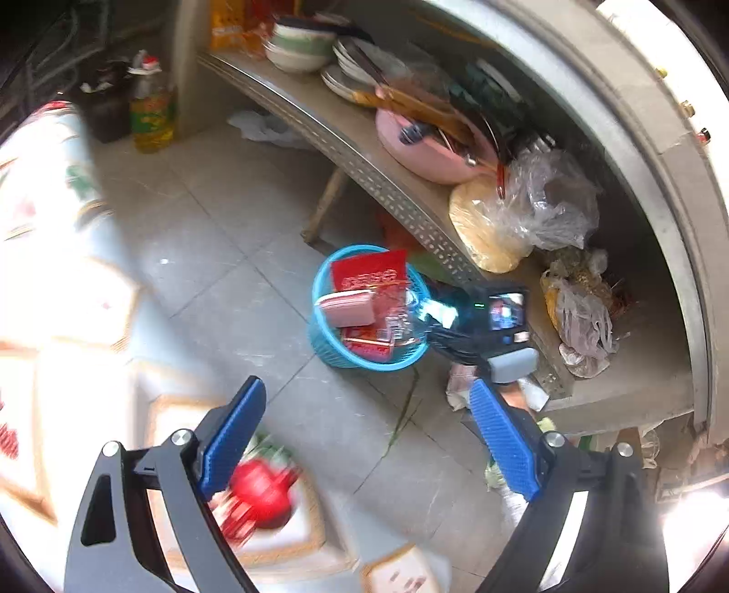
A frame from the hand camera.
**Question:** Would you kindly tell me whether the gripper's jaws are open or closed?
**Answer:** The gripper's jaws are open.

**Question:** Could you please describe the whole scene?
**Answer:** A gripper with blue pads is held above a grey tiled floor, where a blue basket holds red and pink items. To the right, a metal shelf is cluttered with bowls, a pink basin and plastic bags. On the left is a surface with a patterned cover, and a bottle of yellow liquid with a red cap stands on the floor beyond it.

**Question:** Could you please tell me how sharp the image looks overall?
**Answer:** Somewhat soft and blurry

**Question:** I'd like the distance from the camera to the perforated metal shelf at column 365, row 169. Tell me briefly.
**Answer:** That's 44.9 centimetres.

